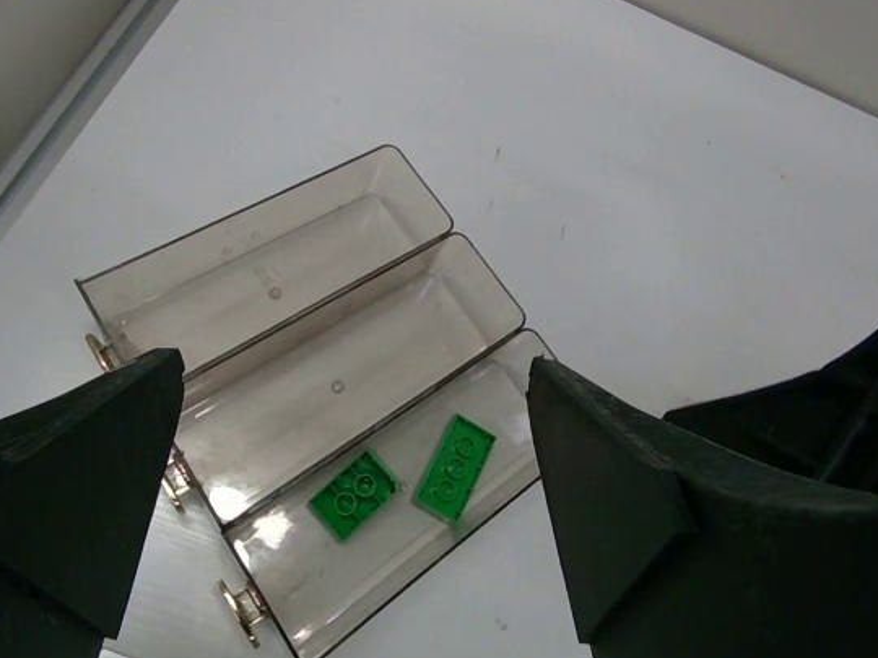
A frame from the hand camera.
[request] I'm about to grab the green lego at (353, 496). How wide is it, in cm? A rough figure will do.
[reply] 3
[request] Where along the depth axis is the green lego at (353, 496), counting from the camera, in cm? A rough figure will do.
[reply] 39
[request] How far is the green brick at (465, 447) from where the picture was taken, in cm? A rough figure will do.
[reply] 42
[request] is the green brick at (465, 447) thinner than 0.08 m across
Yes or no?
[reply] yes
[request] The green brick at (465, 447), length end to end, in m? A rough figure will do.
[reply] 0.06
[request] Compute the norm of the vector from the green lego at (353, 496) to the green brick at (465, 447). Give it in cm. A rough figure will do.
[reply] 8
